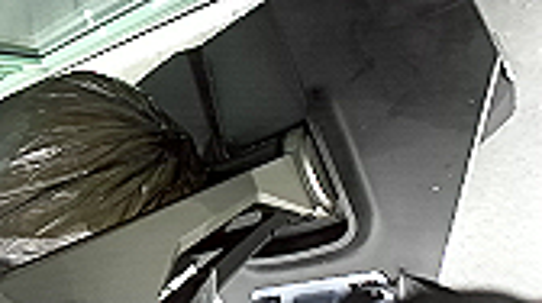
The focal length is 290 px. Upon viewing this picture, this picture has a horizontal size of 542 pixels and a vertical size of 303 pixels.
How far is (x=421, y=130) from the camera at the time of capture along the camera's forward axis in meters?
0.37

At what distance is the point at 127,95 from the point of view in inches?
12.93

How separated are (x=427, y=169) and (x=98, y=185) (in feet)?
1.22

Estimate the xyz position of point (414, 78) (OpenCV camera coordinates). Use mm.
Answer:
(182, -92, 369)

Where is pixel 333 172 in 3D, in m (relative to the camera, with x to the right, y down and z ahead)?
(0.083, 0.028, 0.384)

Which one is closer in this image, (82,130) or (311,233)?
(82,130)

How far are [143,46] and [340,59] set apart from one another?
2.410ft

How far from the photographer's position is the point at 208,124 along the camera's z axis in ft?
1.73

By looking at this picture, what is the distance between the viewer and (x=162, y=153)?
0.33m

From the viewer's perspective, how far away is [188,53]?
1.807 feet

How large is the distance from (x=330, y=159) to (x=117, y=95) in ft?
0.87

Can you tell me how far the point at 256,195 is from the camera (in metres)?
0.28

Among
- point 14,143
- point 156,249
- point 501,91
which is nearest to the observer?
point 156,249

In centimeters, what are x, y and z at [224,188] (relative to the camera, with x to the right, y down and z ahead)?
(-3.8, 3.1, 24.1)

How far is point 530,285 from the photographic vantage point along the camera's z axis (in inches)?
22.82

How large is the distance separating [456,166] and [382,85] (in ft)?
0.44

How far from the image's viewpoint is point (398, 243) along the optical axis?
0.38m

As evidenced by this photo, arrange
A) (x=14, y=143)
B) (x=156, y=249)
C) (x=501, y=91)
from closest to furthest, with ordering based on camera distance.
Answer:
(x=156, y=249), (x=14, y=143), (x=501, y=91)

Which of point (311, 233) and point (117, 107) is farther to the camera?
point (311, 233)

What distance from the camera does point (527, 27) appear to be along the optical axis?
52.0cm

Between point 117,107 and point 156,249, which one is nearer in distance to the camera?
point 156,249

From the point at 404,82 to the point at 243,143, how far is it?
0.835 feet

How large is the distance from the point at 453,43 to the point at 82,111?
16.40 inches
